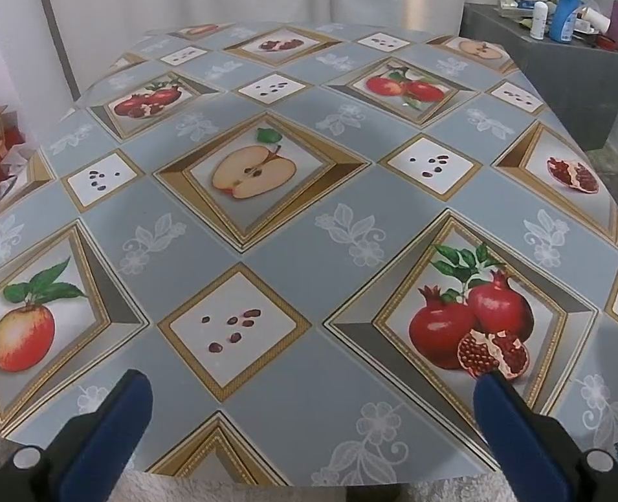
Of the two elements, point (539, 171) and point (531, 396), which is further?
point (539, 171)

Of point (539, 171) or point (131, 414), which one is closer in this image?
point (131, 414)

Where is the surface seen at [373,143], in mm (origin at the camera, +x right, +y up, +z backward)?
(56, 94, -338)

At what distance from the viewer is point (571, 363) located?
0.194 m

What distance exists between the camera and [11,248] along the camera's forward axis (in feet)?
0.888

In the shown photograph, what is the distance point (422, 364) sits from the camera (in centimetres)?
20.4

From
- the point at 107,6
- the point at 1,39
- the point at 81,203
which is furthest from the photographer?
the point at 107,6

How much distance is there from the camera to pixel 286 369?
0.680 feet

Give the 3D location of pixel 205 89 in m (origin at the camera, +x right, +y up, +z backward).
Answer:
(-0.121, 0.191, -0.434)

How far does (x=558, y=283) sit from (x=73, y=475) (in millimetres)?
279

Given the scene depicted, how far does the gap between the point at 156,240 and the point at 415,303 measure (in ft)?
0.601

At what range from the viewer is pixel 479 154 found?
32.6 cm

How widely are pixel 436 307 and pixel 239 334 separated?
11.6 cm

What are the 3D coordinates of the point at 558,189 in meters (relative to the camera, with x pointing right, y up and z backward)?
(0.217, 0.056, -0.297)

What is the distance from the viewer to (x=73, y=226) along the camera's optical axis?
0.943 ft

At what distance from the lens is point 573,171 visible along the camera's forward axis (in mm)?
315

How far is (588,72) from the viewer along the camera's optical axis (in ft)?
2.814

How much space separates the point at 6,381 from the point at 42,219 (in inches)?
6.07

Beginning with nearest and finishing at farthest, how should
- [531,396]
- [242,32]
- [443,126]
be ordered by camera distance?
[531,396] < [443,126] < [242,32]

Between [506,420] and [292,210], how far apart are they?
222 millimetres

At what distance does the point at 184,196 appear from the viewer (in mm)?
305

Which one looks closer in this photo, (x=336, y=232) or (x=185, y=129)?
(x=336, y=232)

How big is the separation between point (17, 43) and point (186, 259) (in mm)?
1221
